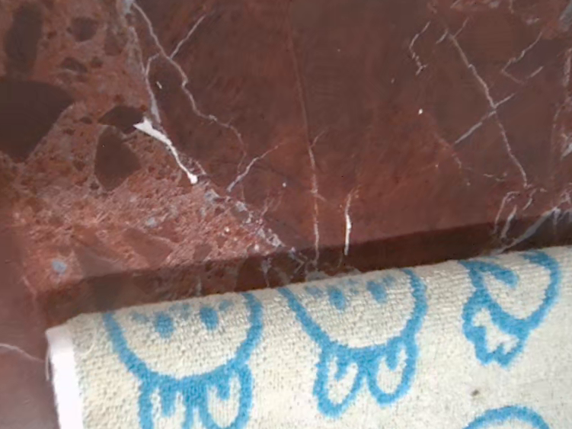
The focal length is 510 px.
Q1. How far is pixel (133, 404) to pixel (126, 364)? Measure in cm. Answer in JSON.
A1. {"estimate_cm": 1.2}

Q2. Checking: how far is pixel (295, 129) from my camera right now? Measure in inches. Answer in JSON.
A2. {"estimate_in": 7.4}

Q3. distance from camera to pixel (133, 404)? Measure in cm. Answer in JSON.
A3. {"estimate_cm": 15.0}

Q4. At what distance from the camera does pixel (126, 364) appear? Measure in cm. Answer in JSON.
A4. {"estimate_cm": 14.8}

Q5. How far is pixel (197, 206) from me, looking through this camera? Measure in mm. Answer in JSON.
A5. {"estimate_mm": 174}

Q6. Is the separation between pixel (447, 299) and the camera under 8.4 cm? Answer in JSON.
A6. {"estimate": false}

